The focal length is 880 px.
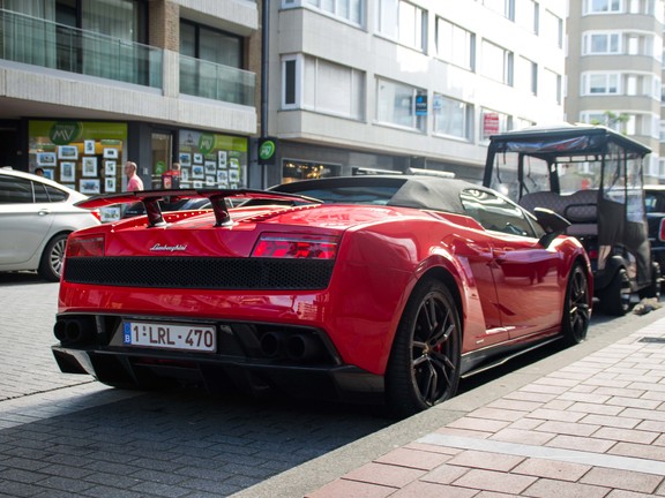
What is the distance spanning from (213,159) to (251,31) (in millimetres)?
4542

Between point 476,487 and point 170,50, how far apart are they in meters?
23.0

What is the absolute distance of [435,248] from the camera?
486cm

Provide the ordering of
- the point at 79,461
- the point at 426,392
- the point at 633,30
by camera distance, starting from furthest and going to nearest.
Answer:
the point at 633,30
the point at 426,392
the point at 79,461

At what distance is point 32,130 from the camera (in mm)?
23662

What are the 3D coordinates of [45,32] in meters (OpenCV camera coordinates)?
(-6.88, -5.19, 21.05)

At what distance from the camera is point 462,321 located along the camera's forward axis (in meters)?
5.16

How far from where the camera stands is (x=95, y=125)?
24073mm

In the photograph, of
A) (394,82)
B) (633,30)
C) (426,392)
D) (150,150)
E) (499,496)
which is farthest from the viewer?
(633,30)

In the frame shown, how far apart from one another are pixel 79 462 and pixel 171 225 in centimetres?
136

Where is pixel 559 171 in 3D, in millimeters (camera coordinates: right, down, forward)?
(2944, -1011, 11477)

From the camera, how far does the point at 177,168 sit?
1922cm

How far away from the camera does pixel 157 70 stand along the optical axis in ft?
79.7

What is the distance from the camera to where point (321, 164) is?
106ft

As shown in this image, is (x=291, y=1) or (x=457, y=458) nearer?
(x=457, y=458)

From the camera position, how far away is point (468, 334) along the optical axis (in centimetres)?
523

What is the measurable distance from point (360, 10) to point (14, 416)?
29764 mm

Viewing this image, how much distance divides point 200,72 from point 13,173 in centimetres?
1386

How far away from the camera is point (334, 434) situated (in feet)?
15.1

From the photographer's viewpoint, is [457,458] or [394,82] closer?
[457,458]

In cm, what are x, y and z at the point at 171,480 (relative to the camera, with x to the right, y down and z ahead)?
(-69, 99, 375)

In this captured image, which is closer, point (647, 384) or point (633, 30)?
point (647, 384)

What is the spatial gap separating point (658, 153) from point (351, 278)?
7550cm
